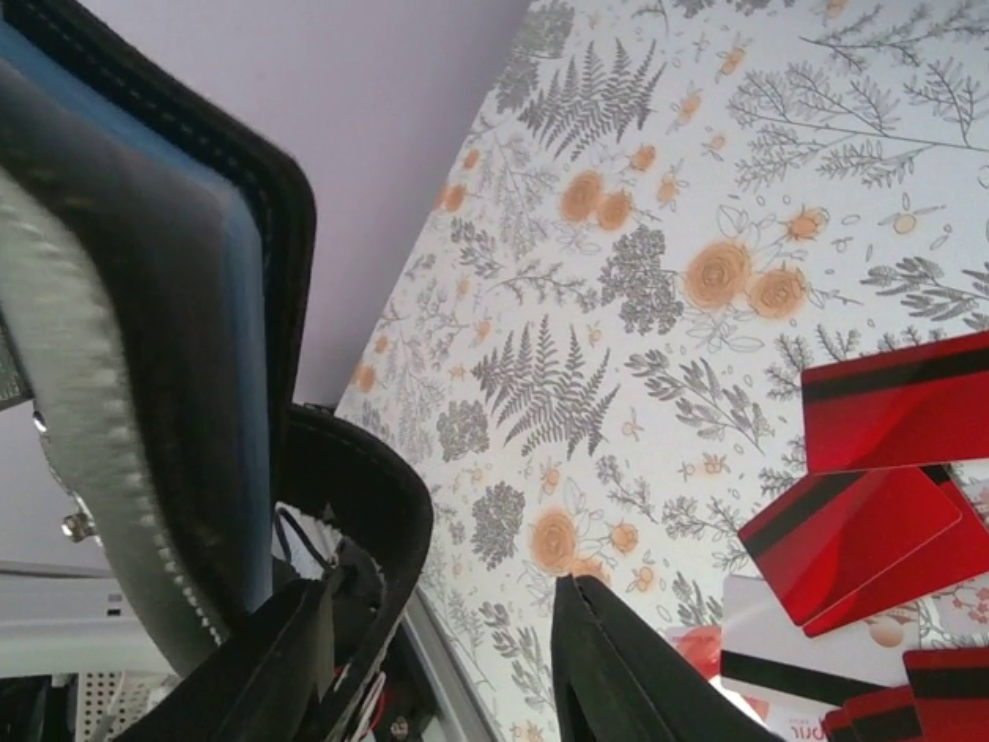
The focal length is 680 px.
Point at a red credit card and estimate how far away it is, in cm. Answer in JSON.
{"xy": [923, 404], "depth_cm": 28.9}
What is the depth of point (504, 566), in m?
0.475
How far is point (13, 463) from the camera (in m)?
0.705
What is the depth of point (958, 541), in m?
0.266
